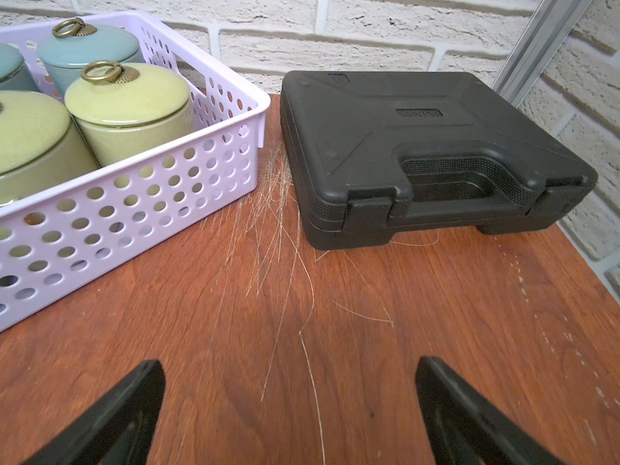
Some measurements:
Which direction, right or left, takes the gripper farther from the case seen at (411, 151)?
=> left
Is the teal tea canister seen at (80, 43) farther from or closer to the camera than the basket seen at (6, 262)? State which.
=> farther
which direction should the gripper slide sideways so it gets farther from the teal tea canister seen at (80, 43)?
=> right
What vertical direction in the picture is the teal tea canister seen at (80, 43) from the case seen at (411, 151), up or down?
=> up
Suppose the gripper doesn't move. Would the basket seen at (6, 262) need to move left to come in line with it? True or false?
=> false
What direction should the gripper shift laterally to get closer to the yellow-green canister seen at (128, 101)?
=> left
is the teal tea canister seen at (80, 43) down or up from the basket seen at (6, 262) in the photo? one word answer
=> up
